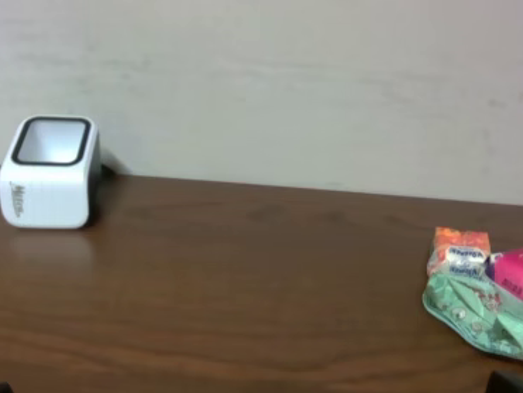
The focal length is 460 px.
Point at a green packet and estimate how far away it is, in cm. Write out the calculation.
Position in the image: (502, 324)
Opposite edges: (485, 351), (514, 297)
Size in pixels = sqrt((514 - 485)^2 + (351 - 297)^2) = 61 px
Physical size ≈ 4.7 cm
Depth = focal length * physical size / size in pixels = 460 * 4.7 / 61 = 35.4 cm
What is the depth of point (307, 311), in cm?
39.4
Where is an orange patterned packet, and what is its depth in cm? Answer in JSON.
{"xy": [461, 248], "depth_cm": 43.7}
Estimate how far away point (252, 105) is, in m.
0.570
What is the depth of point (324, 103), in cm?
56.4
